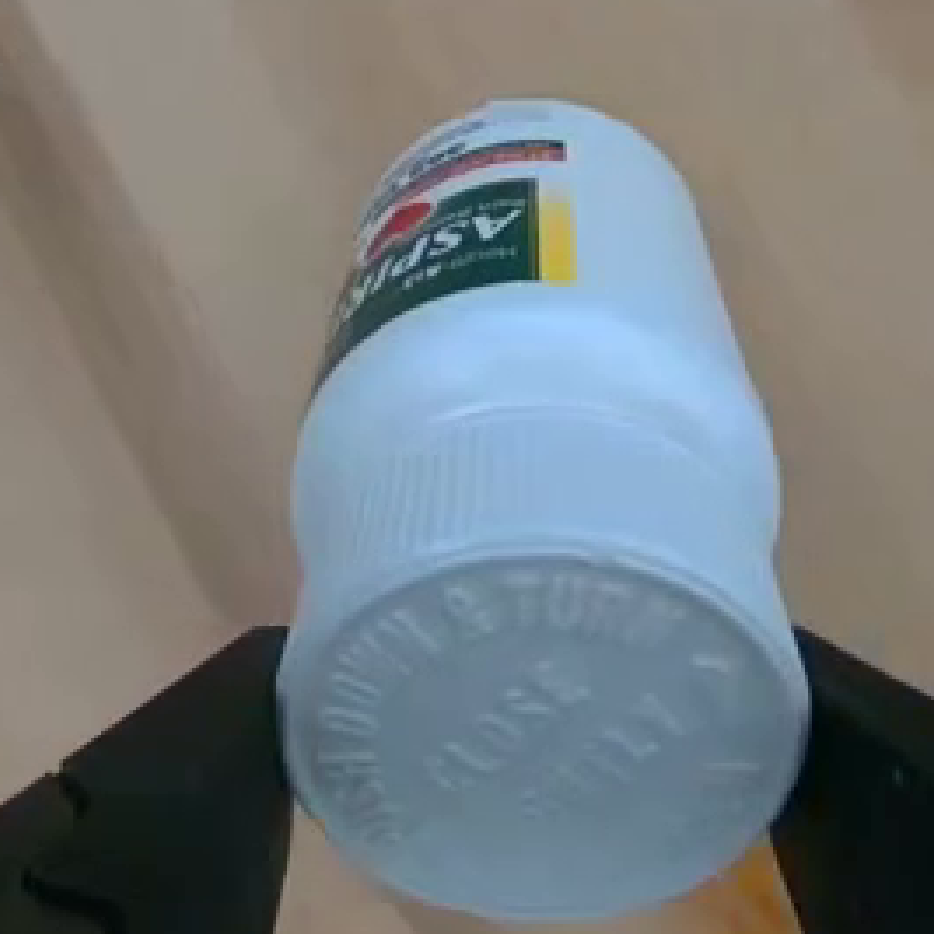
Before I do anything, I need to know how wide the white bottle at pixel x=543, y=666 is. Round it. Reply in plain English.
The physical width of the white bottle at pixel x=543, y=666 comes out to 4 cm.
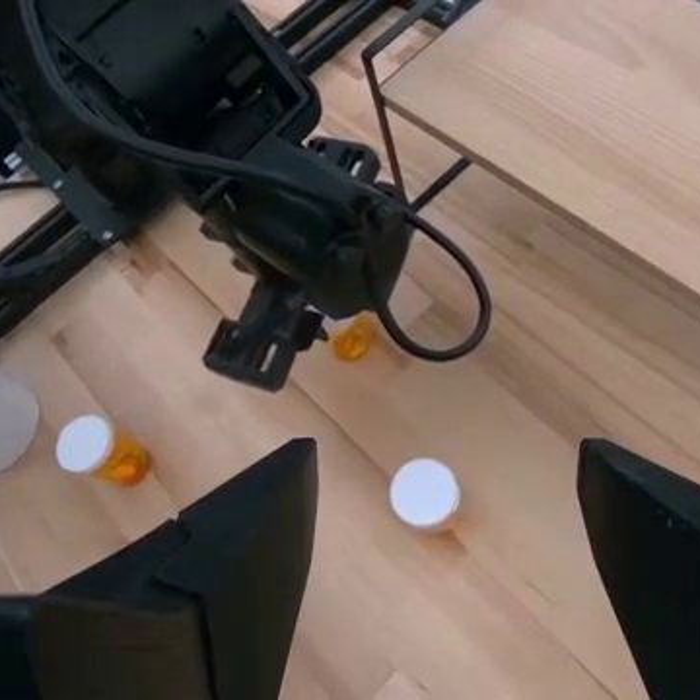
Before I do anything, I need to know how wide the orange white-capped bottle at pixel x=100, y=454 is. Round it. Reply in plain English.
The physical width of the orange white-capped bottle at pixel x=100, y=454 comes out to 4 cm.
